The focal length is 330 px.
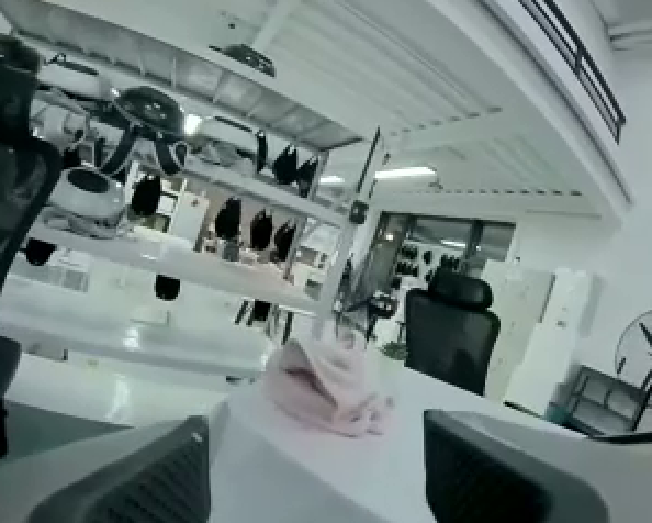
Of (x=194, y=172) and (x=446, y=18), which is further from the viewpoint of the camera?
(x=446, y=18)

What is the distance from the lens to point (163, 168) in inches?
39.90

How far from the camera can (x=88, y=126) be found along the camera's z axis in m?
0.91

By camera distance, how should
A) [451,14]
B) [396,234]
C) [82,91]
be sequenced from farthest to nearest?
[396,234]
[451,14]
[82,91]

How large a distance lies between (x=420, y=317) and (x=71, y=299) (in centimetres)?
165.0

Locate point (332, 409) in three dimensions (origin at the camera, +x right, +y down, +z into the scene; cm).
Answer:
(1.0, 21.3, 45.0)

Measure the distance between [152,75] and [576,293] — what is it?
3.94 m

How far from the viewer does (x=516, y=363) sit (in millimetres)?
3144

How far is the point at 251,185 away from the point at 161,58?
2.280ft

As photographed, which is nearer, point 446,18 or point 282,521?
point 282,521

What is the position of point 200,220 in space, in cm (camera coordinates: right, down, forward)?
(-219.6, -71.4, 554.3)

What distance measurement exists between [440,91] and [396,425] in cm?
266.9

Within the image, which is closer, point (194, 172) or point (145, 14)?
point (194, 172)

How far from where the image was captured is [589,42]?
2.58 metres

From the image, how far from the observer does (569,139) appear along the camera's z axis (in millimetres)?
2052

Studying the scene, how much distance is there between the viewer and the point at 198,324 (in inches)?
66.35

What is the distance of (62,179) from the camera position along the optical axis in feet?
3.25

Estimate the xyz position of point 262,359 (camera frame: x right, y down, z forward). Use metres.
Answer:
(-0.300, 0.465, 1.511)

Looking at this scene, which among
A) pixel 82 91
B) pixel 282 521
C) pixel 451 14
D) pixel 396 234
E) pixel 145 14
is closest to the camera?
pixel 282 521

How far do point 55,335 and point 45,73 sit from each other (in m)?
0.95

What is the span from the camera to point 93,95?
97.3cm

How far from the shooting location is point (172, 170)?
1032mm

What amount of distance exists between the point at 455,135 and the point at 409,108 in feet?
1.62
